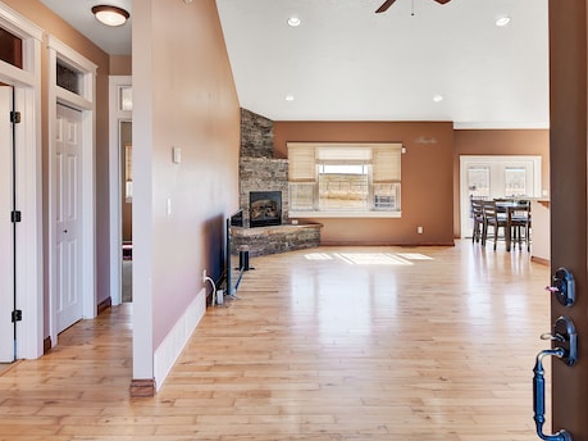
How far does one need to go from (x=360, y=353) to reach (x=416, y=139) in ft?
22.5

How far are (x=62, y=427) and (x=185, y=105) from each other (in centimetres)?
232

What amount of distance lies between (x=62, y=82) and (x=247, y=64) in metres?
3.57

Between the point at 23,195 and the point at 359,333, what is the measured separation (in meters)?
2.83

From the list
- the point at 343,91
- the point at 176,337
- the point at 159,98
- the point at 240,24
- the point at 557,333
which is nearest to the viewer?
the point at 557,333

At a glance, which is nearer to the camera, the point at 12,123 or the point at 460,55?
the point at 12,123

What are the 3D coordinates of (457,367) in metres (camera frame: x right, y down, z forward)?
(1.13, 1.01, 3.01)

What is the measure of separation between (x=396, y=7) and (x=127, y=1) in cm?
365

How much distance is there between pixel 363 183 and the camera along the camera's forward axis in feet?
30.2

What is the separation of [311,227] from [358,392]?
6.00 metres

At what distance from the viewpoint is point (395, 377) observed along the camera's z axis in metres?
2.82

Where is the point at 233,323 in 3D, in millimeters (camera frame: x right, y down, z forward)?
(-558, 934, 3809)

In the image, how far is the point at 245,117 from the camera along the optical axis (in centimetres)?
817

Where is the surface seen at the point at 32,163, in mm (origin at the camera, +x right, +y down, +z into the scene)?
(-1886, -412, 2858)

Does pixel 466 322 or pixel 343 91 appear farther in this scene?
pixel 343 91

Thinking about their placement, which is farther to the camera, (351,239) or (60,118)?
(351,239)

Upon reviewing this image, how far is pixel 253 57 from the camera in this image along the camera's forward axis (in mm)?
6254

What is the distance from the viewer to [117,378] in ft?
8.89

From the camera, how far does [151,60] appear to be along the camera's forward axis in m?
2.37

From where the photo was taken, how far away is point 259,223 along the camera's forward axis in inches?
316

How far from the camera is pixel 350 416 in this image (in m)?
2.35

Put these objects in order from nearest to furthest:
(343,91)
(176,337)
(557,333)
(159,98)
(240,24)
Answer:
(557,333)
(159,98)
(176,337)
(240,24)
(343,91)

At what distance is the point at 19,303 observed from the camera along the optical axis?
9.57ft
